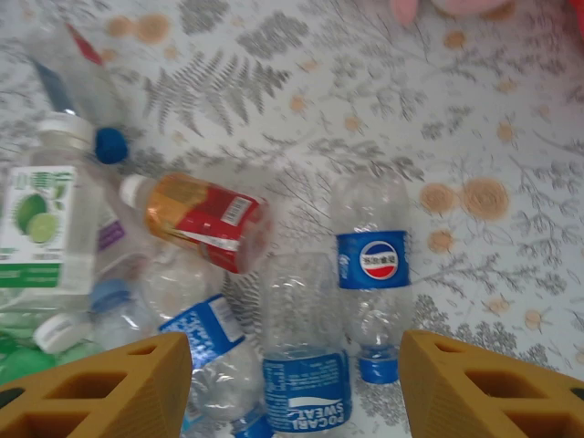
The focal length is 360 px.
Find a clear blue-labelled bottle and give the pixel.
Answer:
[301,310]

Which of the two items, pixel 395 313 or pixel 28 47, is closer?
pixel 395 313

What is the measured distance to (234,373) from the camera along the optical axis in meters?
0.26

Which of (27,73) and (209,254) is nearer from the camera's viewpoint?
(209,254)

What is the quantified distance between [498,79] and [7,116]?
20.21 inches

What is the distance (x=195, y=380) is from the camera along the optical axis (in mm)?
261

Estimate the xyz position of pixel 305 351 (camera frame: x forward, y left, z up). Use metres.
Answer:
(0.247, -0.008, -0.092)

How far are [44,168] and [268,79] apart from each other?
216 millimetres

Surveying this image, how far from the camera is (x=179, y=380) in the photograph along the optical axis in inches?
3.39

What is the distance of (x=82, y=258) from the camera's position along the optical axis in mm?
274

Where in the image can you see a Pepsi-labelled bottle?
[371,246]

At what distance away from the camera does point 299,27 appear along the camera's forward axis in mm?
375

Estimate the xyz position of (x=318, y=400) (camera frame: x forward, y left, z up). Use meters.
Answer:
(0.236, -0.017, -0.120)

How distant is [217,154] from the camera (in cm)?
35.4

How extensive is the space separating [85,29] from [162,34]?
0.10 m

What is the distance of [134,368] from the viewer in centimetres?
7.1

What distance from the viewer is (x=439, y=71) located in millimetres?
346

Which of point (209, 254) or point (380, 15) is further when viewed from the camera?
point (380, 15)

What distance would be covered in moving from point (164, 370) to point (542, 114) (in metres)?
0.38
